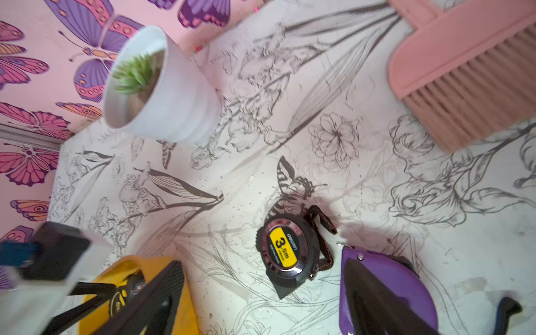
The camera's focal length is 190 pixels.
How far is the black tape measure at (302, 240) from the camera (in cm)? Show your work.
True size ≈ 7.7 cm
Edges: (265, 265), (331, 222)
Size in pixels = √((331 − 265)² + (265 − 222)²) = 79 px
Depth = focal length × true size ÷ size in pixels = 190 × 7.7 ÷ 79 = 18.5 cm
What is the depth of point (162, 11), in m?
0.336
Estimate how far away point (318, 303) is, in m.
0.191
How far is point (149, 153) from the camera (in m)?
0.380
